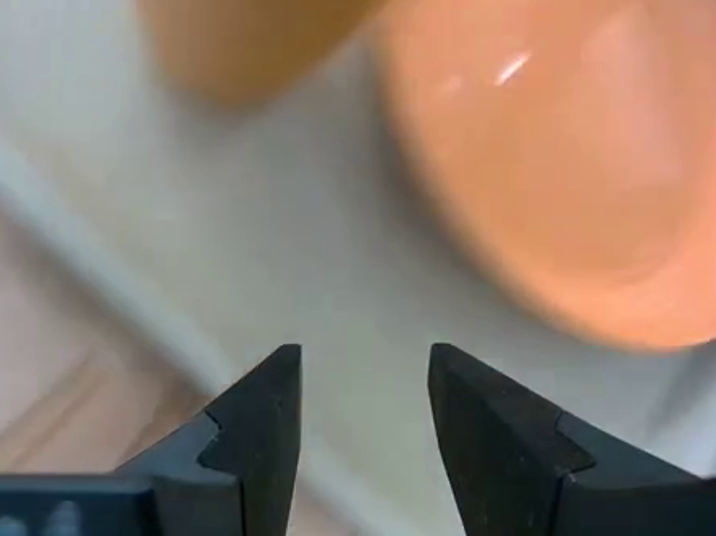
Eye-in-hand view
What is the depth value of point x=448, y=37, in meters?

0.203 m

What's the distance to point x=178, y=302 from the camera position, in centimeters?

15.8 cm

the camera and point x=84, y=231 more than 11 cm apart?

Yes

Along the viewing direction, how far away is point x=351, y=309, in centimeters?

18.3 cm

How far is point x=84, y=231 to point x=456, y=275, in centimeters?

13.1 cm

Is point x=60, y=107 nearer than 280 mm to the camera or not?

Yes

